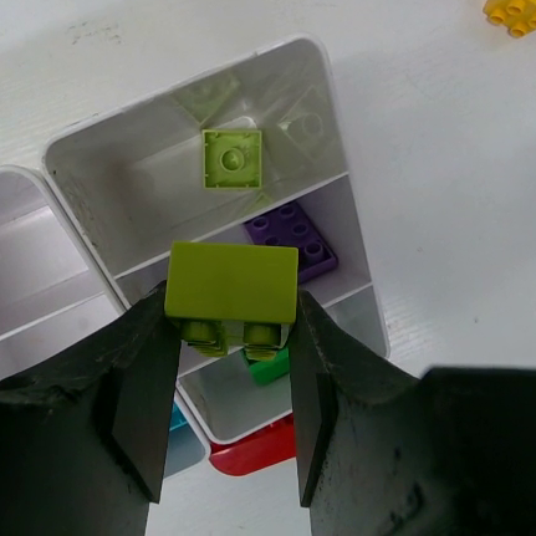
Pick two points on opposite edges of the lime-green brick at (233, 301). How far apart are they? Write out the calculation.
Physical span ≈ 3.2 cm
Endpoints: (166, 298), (296, 305)
Span in the image = √((296 − 166)² + (305 − 298)²) = 130 px
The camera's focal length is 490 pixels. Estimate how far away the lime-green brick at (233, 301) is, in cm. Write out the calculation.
Distance from the camera = focal length × physical span ÷ span in the image = 490 × 3.2 ÷ 130 = 12.1 cm
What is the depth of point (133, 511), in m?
0.090
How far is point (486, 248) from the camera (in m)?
0.314
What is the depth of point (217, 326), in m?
0.126
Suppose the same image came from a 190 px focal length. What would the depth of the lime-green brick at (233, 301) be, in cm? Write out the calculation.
Distance from the camera = focal length × physical span ÷ span in the image = 190 × 3.2 ÷ 130 = 4.7 cm
